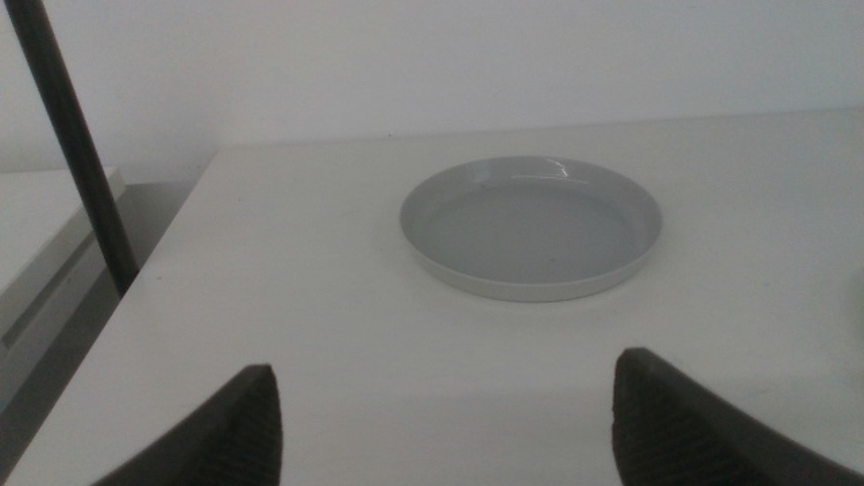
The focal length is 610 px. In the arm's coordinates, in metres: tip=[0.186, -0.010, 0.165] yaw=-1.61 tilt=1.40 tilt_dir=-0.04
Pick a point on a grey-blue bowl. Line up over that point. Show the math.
Grey-blue bowl: at (533, 224)
Spot straight below the gripper: below the image
Gap right in the image ~ 0.073 m
Gap up in the image ~ 0.321 m
Image right, in the arm's axes = (cos(yaw), sin(yaw)) = (cos(-1.61), sin(-1.61)) = (-0.039, -0.999)
Image up, in the arm's axes = (-sin(yaw), cos(yaw)) = (0.999, -0.039)
Move = gap right * image right + gap up * image up = 0.073 * (-0.039, -0.999) + 0.321 * (0.999, -0.039) = (0.318, -0.085) m
Goal = tip + move = (0.186, -0.010) + (0.318, -0.085) = (0.504, -0.095) m
Length of the move = sqrt(0.318**2 + (-0.085)**2) = 0.329 m
Lined up before moving (within 0.02 m)? 0.329 >= 0.02, so no
